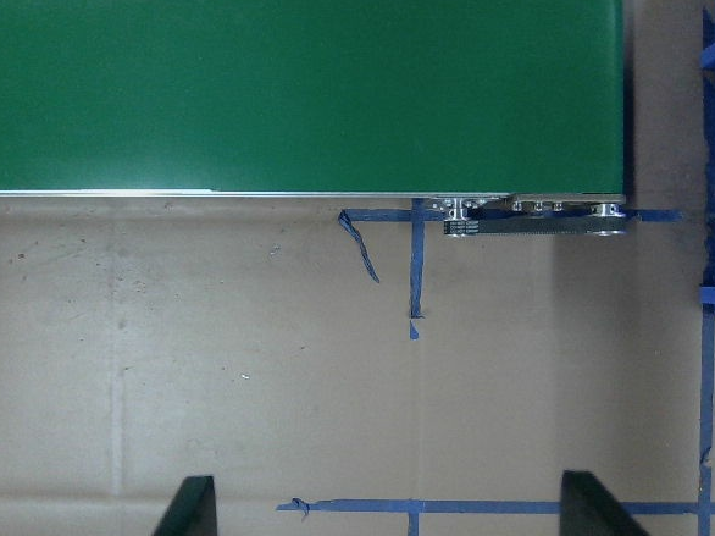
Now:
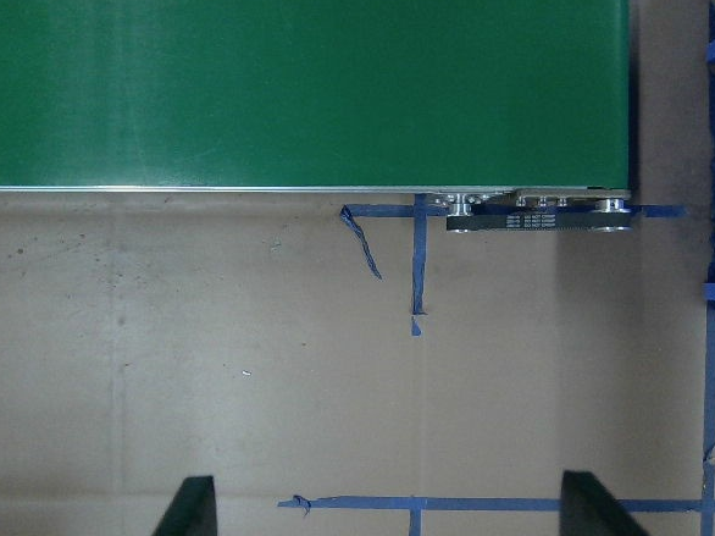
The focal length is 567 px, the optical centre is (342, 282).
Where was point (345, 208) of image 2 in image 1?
[344, 212]
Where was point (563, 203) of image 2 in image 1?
[558, 207]
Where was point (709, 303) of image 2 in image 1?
[705, 306]
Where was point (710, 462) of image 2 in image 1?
[707, 464]
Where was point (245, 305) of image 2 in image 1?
[245, 309]
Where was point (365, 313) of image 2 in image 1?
[363, 316]
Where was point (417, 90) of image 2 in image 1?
[415, 97]
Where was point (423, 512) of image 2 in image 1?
[422, 514]
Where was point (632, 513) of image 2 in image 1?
[632, 515]
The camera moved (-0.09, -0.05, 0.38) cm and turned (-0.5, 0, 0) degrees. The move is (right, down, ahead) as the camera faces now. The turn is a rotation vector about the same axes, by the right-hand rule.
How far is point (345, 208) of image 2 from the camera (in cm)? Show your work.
Match in image 1: (344, 212)
Lens distortion: small
Without the rotation = (344, 212) rotated by (0.5, 0, 0) degrees = (344, 207)
Disparity in x = 344 - 345 = -1 px, too small to triangulate
Estimated depth ≈ 46.4 cm
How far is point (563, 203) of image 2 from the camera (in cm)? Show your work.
Match in image 1: (558, 207)
Lens distortion: small
Without the rotation = (558, 207) rotated by (0.5, 0, 0) degrees = (558, 202)
Disparity in x = 558 - 563 = -5 px, too small to triangulate
Estimated depth ≈ 39.4 cm
